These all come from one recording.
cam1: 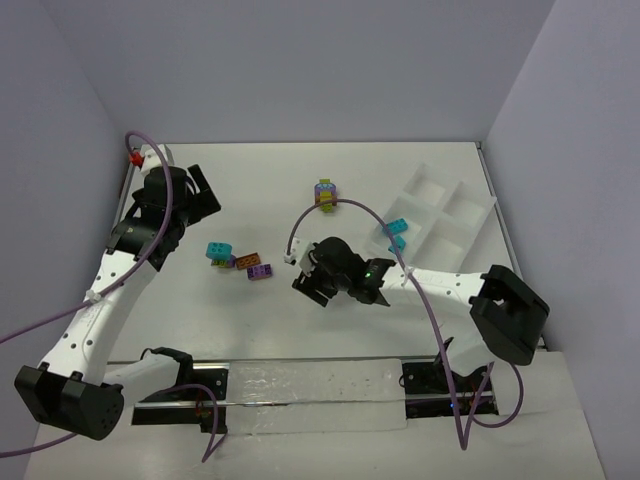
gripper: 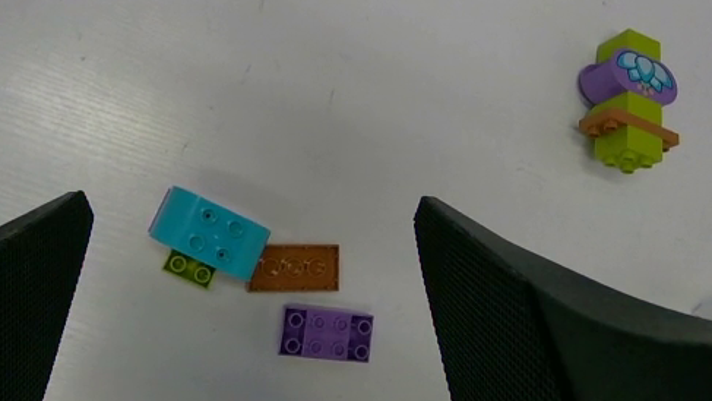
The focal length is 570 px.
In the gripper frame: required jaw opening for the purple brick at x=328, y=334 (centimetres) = 3
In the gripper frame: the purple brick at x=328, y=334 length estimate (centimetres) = 6
